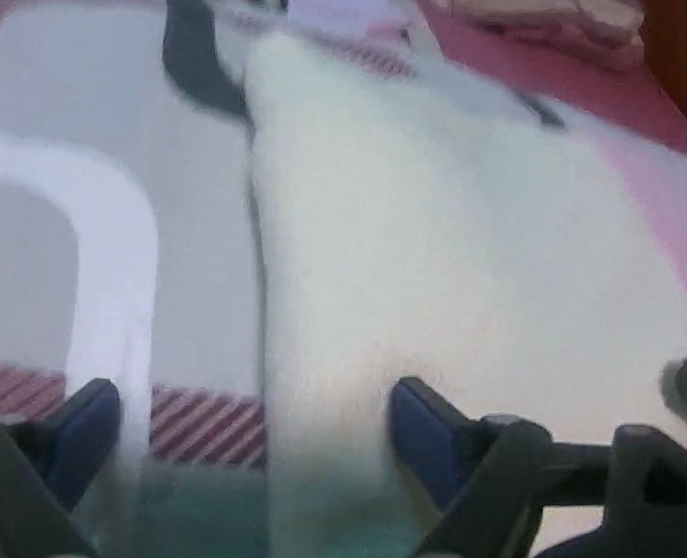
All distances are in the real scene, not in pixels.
**How far do you reckon pixel (x=86, y=335) is from pixel (x=44, y=106)? A rough figure will do.**
4in

**Can you estimate how far pixel (x=16, y=208) is from pixel (x=318, y=366)? A rough figure will do.**
4in

**How far into the scene is pixel (x=44, y=106), counting from the camera? A rough figure will do.**
9in

**Depth of pixel (x=265, y=307) from the viewer? A rough figure will do.**
8in

